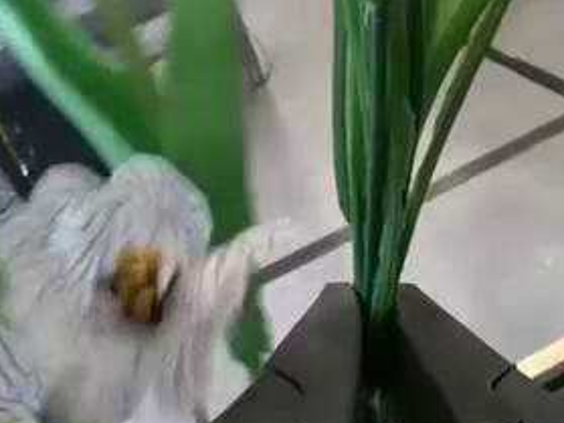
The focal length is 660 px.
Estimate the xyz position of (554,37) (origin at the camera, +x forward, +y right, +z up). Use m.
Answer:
(2.490, 1.064, 0.678)

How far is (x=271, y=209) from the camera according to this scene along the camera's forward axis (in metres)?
2.197

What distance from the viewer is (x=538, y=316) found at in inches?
58.14

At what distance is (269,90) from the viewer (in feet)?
9.778

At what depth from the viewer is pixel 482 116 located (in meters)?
2.235

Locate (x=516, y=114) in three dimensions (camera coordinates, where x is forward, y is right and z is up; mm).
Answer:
(2160, 789, 327)

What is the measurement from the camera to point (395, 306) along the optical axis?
0.306 feet

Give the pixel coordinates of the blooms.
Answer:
[96, 272]

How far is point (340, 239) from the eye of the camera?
1.935 metres

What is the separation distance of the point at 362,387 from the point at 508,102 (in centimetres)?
234.4

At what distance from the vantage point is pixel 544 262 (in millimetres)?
1604

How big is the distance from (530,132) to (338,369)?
215.4 centimetres

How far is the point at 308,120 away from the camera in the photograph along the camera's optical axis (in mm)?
2617
